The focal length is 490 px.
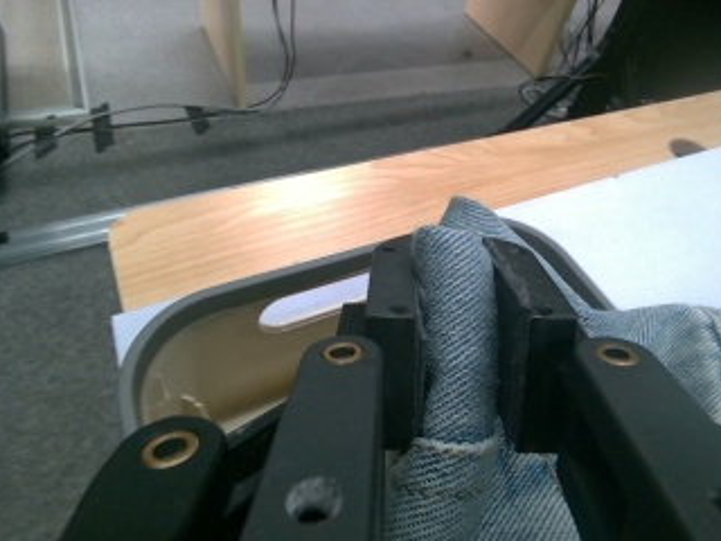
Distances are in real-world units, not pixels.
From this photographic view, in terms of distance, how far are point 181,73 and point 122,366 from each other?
1686 millimetres

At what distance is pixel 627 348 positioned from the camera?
7.0 cm

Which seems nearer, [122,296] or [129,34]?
[122,296]

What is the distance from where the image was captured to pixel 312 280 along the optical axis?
0.683 feet

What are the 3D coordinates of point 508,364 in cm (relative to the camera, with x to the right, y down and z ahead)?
(2.6, 1.6, 8.4)

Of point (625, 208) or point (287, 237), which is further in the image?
point (625, 208)

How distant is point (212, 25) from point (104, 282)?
0.988 metres

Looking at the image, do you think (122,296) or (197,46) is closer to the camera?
(122,296)

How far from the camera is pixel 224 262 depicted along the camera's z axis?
1.106 ft

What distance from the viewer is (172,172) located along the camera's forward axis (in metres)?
1.333

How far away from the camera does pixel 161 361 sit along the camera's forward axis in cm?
18.1

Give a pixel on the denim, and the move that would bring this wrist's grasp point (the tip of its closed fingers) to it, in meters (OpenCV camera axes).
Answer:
[451, 327], offset (-0.003, 0.004, -0.025)

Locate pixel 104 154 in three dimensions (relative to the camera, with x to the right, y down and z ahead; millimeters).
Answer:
(-683, -312, 1356)

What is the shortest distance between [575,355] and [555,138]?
46.1 cm

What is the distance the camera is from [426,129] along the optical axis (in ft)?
5.133

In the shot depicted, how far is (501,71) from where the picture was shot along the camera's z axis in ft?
6.087

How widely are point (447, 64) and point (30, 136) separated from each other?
1.375 meters

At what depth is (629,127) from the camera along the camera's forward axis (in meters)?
0.504
